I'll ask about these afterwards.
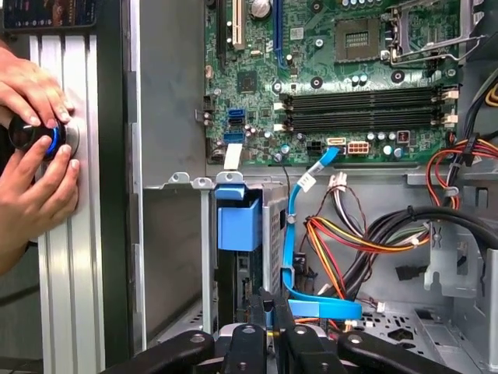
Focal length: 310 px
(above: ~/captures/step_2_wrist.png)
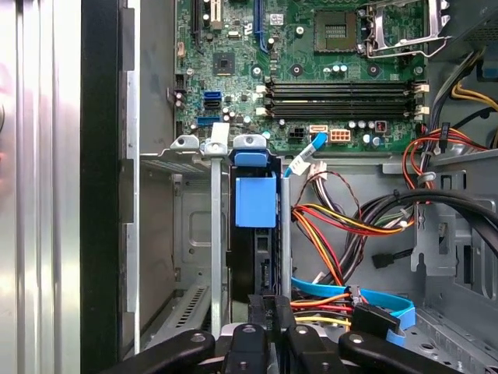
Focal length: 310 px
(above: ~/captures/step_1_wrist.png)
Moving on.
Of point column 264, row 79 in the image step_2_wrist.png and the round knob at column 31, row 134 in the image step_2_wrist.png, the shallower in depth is point column 264, row 79 in the image step_2_wrist.png.
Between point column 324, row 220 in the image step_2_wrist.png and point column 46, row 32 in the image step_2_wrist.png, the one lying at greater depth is point column 46, row 32 in the image step_2_wrist.png.
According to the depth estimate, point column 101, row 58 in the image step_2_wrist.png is 19.0 cm from the camera.
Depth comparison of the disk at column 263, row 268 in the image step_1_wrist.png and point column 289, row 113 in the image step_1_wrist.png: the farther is point column 289, row 113 in the image step_1_wrist.png.
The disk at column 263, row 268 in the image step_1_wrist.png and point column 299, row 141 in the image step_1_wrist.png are 17.0 cm apart.
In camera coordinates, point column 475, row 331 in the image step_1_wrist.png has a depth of 23.5 cm.
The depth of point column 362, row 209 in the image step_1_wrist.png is 27.4 cm.
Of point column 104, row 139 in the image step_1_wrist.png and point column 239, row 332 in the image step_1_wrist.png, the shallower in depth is point column 239, row 332 in the image step_1_wrist.png.
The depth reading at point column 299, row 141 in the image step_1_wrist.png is 30.4 cm.
